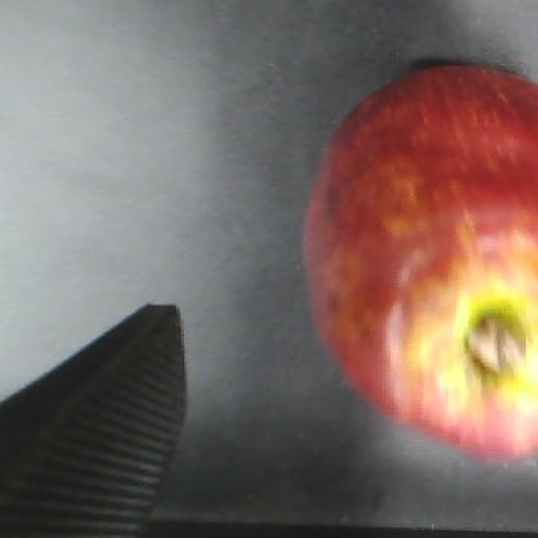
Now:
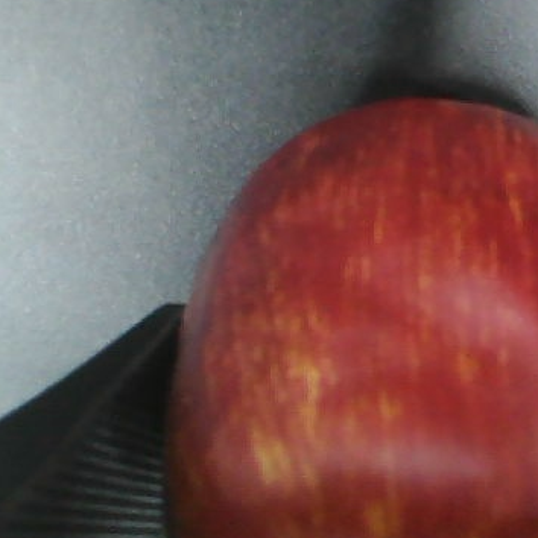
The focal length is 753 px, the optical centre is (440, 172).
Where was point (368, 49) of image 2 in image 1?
[396, 52]
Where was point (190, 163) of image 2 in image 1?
[272, 134]
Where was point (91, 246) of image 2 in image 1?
[199, 197]
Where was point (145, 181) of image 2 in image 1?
[240, 147]
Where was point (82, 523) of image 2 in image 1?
on the gripper
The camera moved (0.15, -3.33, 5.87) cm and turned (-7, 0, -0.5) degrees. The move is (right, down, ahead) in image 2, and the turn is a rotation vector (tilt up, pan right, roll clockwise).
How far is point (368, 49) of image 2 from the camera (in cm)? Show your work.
Match in image 1: (396, 52)
Lens distortion: small
With the camera's turn undone = (396, 52) rotated by (7, 0, 0.5) degrees = (396, -45)
Parallax in y = -45 - 49 = -94 px
Pixels from centre = -45 - 172 = -217 px
Depth = (focal length * move down - pixels from centre * move ahead) / parallax = (753 * (-3.33) - (-217) * 5.87) / (-94) = (-2507.49 - (-1273.79)) / (-94) = -1233.7 / (-94) = 13.1 cm
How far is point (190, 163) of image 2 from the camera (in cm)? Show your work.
Match in image 1: (272, 134)
Lens distortion: small
With the camera's turn undone = (272, 134) rotated by (7, 0, 0.5) degrees = (270, 39)
Parallax in y = 39 - 163 = -124 px
Pixels from centre = 39 - 172 = -133 px
Depth = (focal length * move down - pixels from centre * move ahead) / parallax = (753 * (-3.33) - (-133) * 5.87) / (-124) = (-2507.49 - (-780.71)) / (-124) = -1726.78 / (-124) = 13.9 cm
